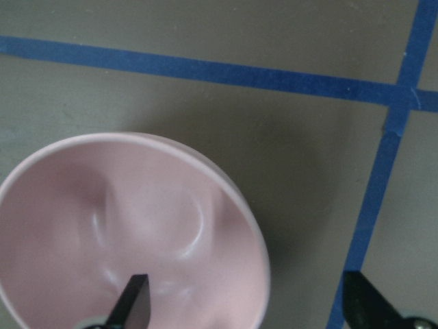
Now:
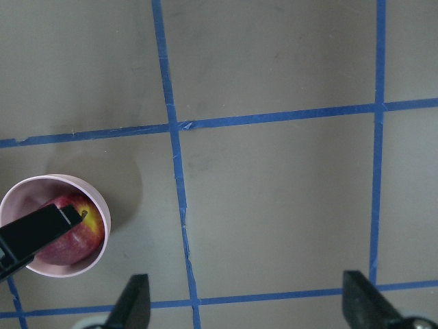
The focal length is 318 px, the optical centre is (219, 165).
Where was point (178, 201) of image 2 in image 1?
out of view
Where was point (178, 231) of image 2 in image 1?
out of view
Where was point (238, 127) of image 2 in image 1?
[86, 71]
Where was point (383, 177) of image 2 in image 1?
[374, 247]
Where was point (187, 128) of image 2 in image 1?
out of view
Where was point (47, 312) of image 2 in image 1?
out of view
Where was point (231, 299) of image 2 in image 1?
out of view
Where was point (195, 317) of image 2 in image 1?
out of view
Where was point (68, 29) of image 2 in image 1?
out of view
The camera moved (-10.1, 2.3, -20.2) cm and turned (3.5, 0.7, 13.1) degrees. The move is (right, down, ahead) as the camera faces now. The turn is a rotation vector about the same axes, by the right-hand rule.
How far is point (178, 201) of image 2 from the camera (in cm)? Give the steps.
In image 1: out of view, so can't triangulate
Estimated depth: about 39.3 cm
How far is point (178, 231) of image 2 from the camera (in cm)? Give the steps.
In image 1: out of view, so can't triangulate
Estimated depth: about 40.4 cm
